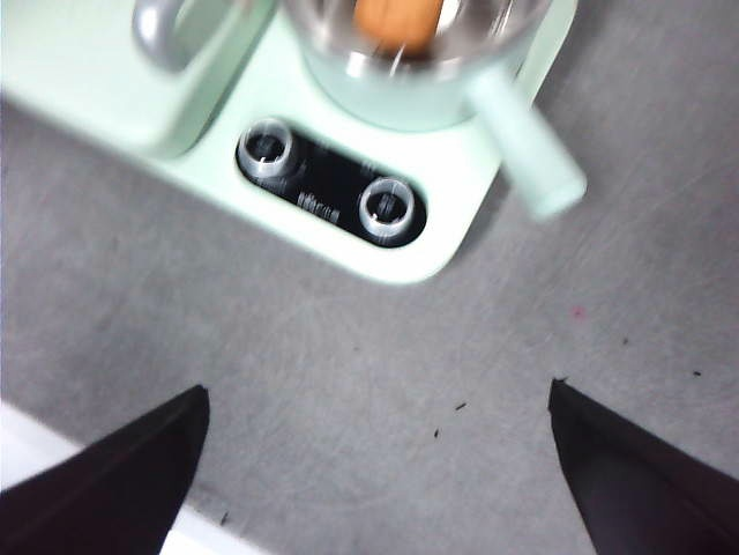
[request] Would the lid located at (140, 81) remain out ahead of the end effector after it moves 370 mm forward? Answer in JSON.
[reply] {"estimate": false}
[request] Teleop check: in the wrist view, should I jog up or down to line up with the lid located at (140, 81), and how far? (in mm) No need to be exact. Answer in JSON. Use signs: + is up.
[reply] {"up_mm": 67}
[request] Relative to my gripper, is the lid located at (140, 81) on the left or the right? Answer in JSON.
[reply] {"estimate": "left"}
